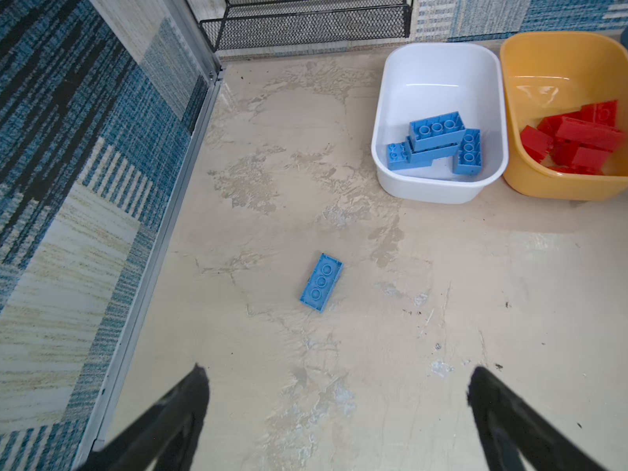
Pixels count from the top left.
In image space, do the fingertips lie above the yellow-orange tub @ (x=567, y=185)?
No
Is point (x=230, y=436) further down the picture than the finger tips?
Yes
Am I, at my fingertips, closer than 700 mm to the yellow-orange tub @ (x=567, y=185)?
Yes
